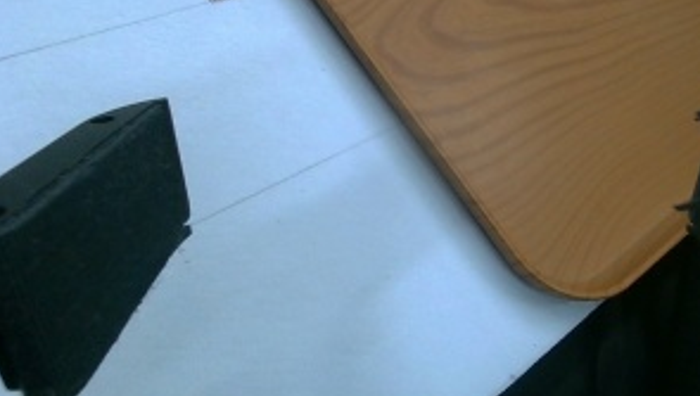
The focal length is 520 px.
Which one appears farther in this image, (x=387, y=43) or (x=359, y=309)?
(x=387, y=43)

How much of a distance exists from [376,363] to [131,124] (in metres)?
0.125

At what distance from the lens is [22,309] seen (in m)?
0.061

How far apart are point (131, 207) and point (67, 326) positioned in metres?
0.018

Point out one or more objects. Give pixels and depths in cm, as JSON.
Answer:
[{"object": "tray", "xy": [565, 24], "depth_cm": 26.0}]

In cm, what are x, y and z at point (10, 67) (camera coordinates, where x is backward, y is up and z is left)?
(-19.9, 4.8, 12.4)

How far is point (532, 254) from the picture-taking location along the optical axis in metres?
0.199

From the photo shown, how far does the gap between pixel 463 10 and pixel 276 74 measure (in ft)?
0.338

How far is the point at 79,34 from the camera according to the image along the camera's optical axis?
210 millimetres

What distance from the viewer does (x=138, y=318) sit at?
17.0cm

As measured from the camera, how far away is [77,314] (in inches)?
2.71

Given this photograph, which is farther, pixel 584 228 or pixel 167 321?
pixel 584 228

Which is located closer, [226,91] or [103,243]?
[103,243]

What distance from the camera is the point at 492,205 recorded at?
0.206 meters

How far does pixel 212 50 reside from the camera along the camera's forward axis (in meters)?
0.218

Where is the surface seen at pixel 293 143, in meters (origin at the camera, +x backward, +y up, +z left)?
(-0.206, 0.022, 0.022)

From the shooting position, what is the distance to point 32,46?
0.670 feet

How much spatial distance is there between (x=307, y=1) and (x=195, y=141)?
0.296ft
